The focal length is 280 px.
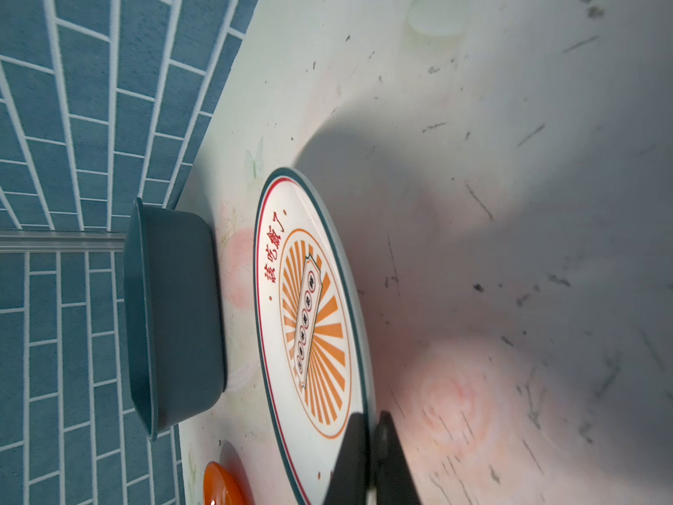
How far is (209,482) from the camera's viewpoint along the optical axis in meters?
0.357

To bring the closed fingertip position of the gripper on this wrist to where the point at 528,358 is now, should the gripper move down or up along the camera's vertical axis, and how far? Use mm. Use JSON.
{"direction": "up", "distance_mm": 20}

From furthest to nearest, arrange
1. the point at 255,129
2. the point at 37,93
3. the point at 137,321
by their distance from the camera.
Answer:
the point at 137,321
the point at 37,93
the point at 255,129

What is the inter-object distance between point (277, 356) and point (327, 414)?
75 mm

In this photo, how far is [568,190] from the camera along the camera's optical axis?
0.081 m

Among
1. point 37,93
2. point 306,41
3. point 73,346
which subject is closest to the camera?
point 306,41

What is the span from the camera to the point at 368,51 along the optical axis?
0.499 ft

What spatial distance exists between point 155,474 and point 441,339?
2.502 feet

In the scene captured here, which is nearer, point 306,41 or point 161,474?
point 306,41

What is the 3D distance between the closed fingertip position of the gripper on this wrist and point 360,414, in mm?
6

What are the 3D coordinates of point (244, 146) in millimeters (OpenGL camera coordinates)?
(-87, 96, -291)

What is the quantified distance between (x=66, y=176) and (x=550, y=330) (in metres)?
0.631

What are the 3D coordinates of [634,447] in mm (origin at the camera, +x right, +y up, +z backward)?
(83, -51, -68)

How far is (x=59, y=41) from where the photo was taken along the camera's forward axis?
30.2 centimetres

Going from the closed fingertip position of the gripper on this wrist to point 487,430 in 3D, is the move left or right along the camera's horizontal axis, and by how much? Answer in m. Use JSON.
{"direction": "right", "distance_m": 0.049}

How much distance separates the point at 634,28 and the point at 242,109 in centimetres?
29.0

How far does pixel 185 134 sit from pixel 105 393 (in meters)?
0.524

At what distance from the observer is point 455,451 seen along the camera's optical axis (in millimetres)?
111

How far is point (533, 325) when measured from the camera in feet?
0.291

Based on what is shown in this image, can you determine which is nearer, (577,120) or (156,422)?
(577,120)

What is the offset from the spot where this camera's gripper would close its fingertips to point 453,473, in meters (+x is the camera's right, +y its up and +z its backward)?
(0.040, -0.033, -0.020)

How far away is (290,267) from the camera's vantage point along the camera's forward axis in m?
0.191

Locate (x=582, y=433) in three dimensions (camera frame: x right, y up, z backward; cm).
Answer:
(7.6, -5.2, -7.7)

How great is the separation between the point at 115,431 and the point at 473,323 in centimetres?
76.6

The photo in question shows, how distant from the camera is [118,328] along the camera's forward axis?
66.1cm

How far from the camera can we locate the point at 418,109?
127mm
